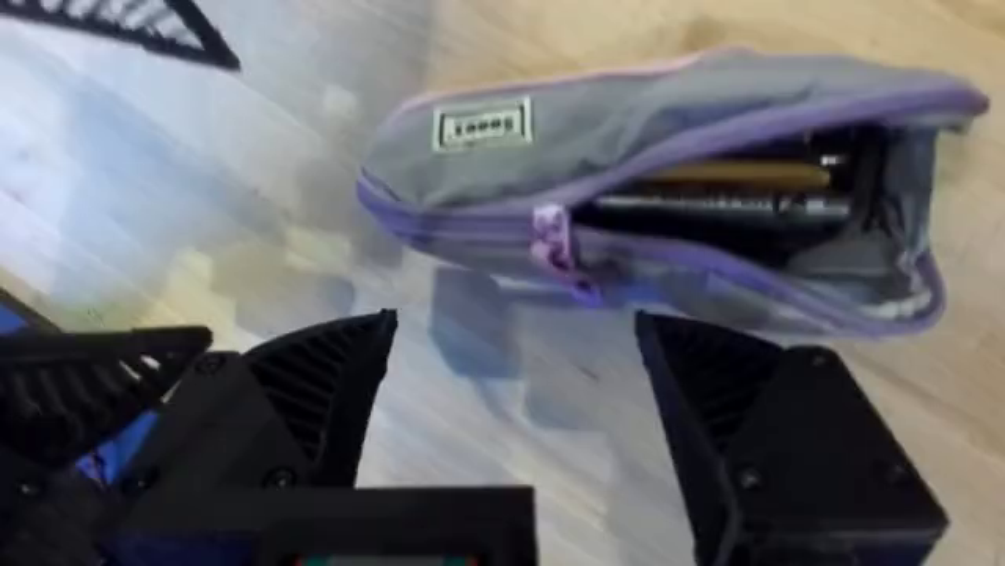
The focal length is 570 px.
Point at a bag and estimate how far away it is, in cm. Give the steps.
Pixel: (493, 165)
Edge pixels: (385, 124), (927, 214)
Size in pixels = √((927 - 385)² + (214 - 124)²) = 549 px
Real size ≈ 20.8 cm
Distance from the camera = focal length · real size / size in pixels = 570 · 20.8 / 549 = 21.6 cm
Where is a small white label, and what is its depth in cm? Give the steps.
Pixel: (487, 124)
Edge pixels: (433, 130), (530, 120)
Size in pixels = √((530 - 433)² + (130 - 120)²) = 98 px
Real size ≈ 3.9 cm
Distance from the camera = focal length · real size / size in pixels = 570 · 3.9 / 98 = 22.7 cm
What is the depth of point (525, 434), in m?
0.305
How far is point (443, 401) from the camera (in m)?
0.312
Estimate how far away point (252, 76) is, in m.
0.298
